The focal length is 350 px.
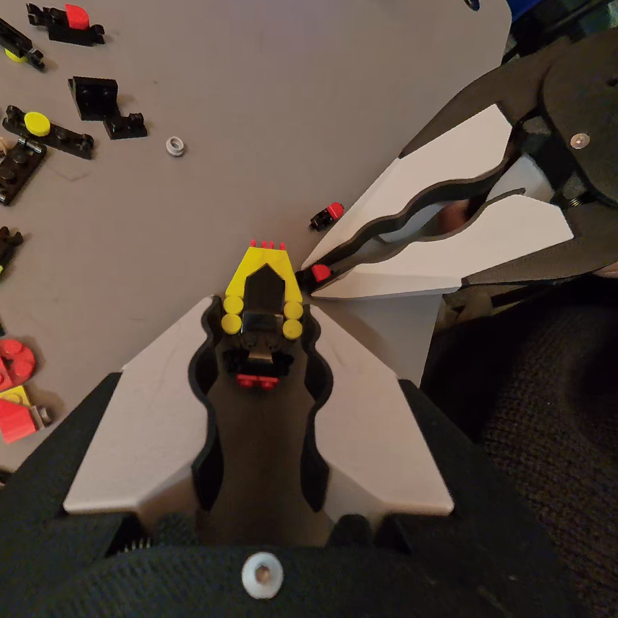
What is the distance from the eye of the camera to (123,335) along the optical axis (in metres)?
0.125

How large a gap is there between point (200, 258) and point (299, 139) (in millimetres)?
100

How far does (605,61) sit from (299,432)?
0.185 metres

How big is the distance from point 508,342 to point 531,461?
3.34 inches

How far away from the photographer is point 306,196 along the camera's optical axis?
0.199m

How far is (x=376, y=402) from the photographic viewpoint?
0.283 ft

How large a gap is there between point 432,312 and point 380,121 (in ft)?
0.442

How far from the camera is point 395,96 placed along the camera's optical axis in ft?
0.898

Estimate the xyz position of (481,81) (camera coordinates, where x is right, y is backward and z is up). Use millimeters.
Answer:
(69, -163, 93)

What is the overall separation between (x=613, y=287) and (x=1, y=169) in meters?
0.339

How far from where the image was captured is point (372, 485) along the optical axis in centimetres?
6.6

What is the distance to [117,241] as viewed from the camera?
0.134 m

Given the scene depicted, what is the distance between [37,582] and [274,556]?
0.036 meters

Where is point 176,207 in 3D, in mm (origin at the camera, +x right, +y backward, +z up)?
(-60, -153, 45)

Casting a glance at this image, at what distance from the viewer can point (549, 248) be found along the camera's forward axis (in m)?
0.147

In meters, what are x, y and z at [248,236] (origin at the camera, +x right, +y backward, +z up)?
(-0.031, -0.171, 0.035)

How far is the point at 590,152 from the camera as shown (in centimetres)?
14.7

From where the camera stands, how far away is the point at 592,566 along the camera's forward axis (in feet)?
0.464
